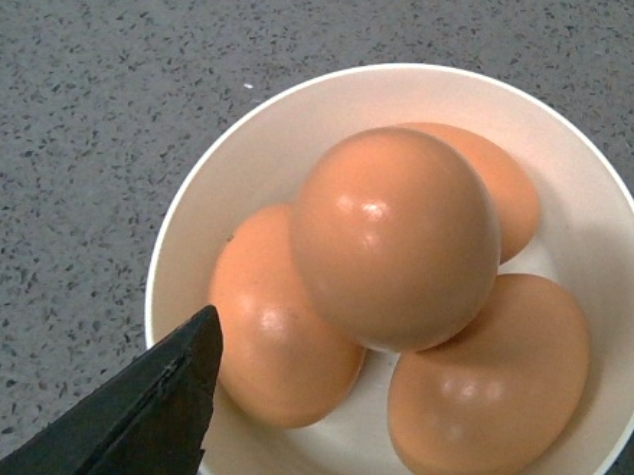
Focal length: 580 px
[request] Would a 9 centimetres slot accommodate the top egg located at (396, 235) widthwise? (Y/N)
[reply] Y
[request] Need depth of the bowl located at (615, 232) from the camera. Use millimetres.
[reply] about 140 millimetres
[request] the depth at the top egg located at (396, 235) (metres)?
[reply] about 0.100 metres
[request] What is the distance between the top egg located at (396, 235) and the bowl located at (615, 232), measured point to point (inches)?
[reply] about 2.6 inches
